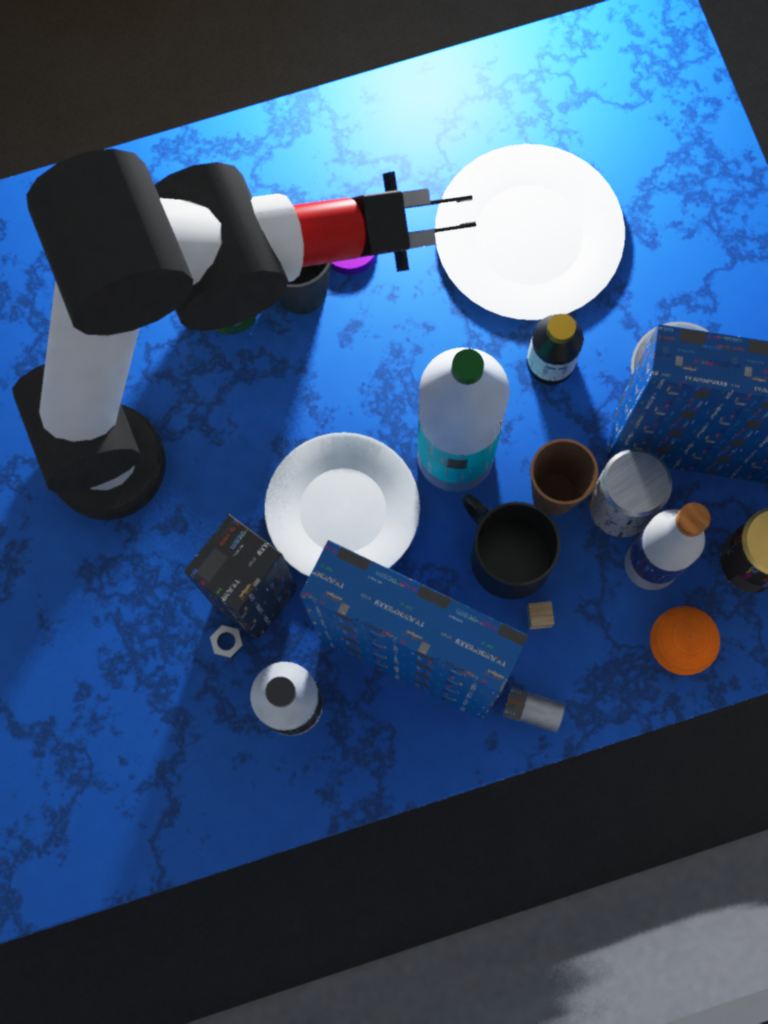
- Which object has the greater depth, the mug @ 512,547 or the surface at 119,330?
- the mug @ 512,547
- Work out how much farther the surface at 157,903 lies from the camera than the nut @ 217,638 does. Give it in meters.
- approximately 0.70 m
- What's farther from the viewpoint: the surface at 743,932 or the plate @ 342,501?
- the plate @ 342,501
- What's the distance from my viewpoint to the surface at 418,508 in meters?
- approximately 1.51 m
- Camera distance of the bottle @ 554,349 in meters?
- approximately 1.48 m
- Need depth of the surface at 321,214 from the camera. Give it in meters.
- approximately 1.20 m
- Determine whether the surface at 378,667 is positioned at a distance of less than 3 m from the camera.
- yes
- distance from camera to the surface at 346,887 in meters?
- approximately 2.19 m
